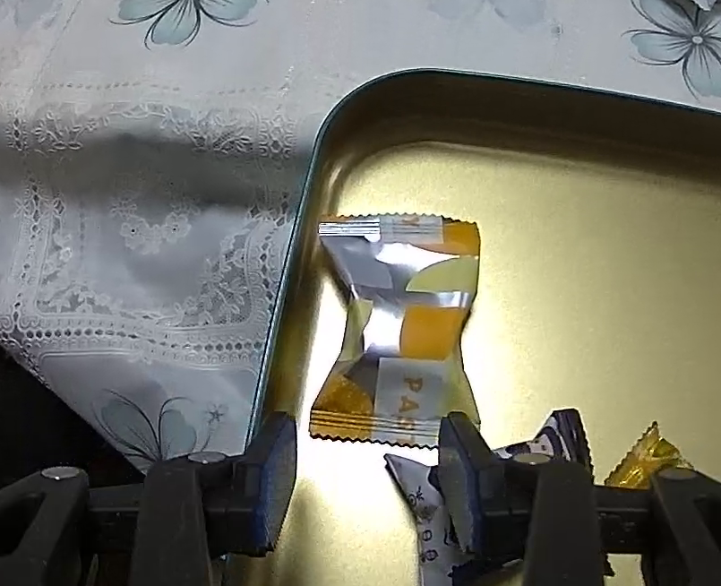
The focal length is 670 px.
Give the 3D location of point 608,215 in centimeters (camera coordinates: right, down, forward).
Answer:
(9.2, -2.8, 23.4)

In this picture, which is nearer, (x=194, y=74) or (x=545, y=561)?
(x=545, y=561)

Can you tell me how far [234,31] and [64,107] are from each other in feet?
0.280

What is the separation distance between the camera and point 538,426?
0.664 feet

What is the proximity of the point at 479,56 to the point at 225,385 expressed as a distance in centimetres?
17.9

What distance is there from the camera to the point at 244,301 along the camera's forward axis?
27.8cm

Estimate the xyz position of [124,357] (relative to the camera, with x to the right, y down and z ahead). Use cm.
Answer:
(-10.0, 2.8, 27.1)

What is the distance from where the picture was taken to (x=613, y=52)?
279 mm

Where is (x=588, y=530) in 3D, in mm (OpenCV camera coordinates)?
(30, 31, 80)

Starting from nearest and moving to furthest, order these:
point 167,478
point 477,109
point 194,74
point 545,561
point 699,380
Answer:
point 545,561 < point 167,478 < point 699,380 < point 477,109 < point 194,74

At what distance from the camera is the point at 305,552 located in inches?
7.34

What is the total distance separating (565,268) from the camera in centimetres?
22.5

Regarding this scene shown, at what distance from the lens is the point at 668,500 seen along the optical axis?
3.43 inches

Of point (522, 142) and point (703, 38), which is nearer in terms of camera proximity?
point (522, 142)

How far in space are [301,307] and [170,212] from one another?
11.3 cm

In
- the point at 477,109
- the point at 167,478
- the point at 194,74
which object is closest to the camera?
the point at 167,478

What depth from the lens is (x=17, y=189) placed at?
0.298 meters

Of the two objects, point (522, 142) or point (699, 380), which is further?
point (522, 142)

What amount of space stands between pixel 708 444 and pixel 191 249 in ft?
0.731

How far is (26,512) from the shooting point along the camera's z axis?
8.7 cm

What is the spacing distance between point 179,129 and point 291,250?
0.108 m

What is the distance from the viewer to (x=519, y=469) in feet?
0.349

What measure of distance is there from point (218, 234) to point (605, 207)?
16.0 centimetres
